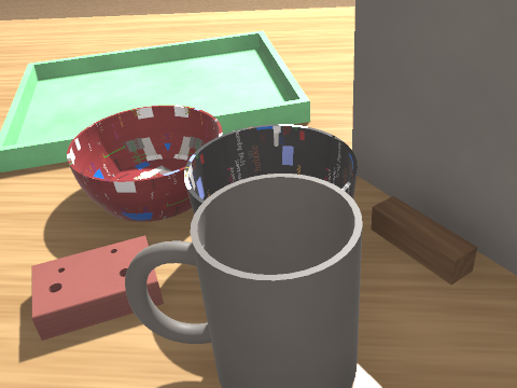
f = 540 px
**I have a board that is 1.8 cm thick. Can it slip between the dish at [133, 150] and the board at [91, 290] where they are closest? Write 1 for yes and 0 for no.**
1

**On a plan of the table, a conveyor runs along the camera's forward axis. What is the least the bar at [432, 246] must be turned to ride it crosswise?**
56 degrees

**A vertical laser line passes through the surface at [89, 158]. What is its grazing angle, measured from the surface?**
16 degrees

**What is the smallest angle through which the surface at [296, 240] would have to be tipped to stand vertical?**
0 degrees

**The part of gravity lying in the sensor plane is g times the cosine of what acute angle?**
35 degrees

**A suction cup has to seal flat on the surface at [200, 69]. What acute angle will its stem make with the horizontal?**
90 degrees

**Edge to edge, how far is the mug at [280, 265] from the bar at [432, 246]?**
7.1 cm

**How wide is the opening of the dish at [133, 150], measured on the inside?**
10.8 cm

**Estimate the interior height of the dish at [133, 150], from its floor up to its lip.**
4.1 cm

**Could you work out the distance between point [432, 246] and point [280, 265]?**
9.4 cm

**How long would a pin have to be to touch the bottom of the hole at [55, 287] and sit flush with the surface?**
0.5 cm

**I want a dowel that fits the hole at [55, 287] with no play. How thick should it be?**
0.8 cm

